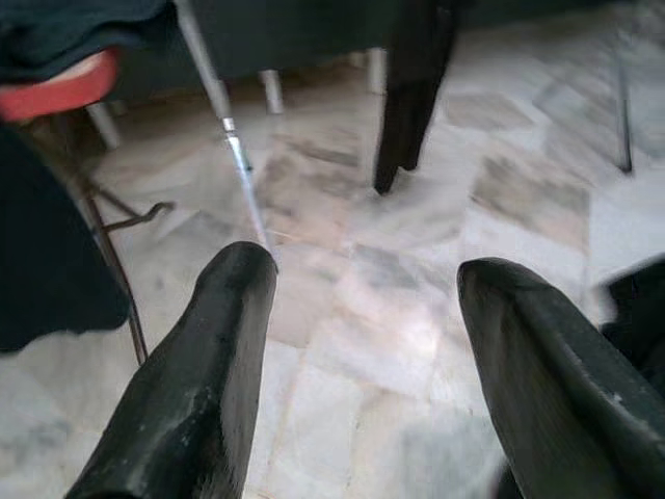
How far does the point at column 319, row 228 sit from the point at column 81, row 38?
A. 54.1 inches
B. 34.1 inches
B

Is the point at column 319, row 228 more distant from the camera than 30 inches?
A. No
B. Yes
B

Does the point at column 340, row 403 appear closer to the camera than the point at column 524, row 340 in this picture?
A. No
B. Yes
A

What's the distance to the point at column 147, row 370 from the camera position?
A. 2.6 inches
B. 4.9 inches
A

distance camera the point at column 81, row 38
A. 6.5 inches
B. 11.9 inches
B

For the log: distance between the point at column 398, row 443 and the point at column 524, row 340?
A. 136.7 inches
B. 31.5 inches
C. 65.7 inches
B

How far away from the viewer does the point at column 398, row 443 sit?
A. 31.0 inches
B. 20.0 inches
A

